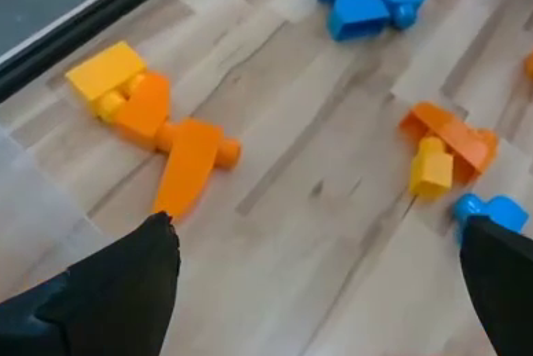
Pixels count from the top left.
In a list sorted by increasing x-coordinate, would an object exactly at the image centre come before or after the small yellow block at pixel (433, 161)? before
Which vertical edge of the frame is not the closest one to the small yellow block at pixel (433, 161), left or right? left
